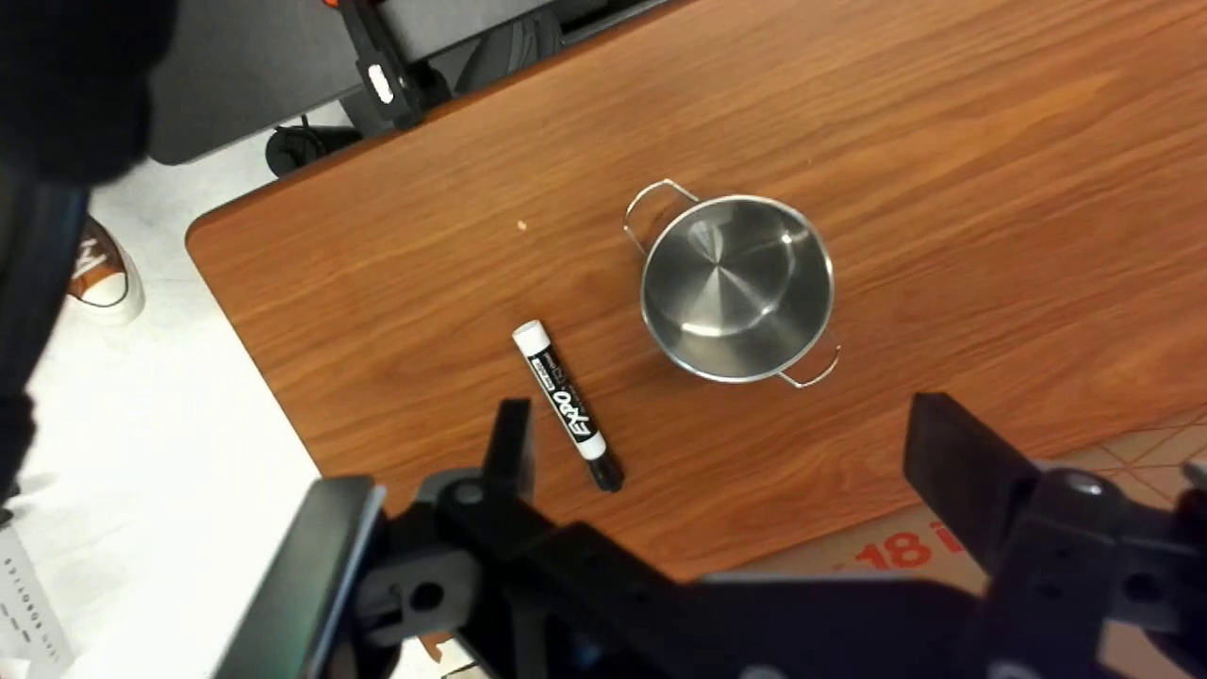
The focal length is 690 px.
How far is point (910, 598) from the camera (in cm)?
9.5
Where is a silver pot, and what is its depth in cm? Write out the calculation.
Pixel: (738, 302)
Edges: (641, 276), (834, 293)
Apparent size = sqrt((834 - 641)^2 + (293 - 276)^2) = 194 px
Real size: about 10.8 cm
Depth = focal length * real size / apparent size = 690 * 10.8 / 194 = 38.4 cm
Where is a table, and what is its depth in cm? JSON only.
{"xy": [943, 217], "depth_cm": 39.6}
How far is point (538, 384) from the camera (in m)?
0.430
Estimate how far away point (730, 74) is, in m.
0.375
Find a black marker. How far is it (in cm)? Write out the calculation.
Pixel: (568, 407)
Edges: (523, 323), (617, 489)
Apparent size = sqrt((617 - 523)^2 + (489 - 323)^2) = 191 px
Real size: about 12.2 cm
Depth = focal length * real size / apparent size = 690 * 12.2 / 191 = 44.1 cm
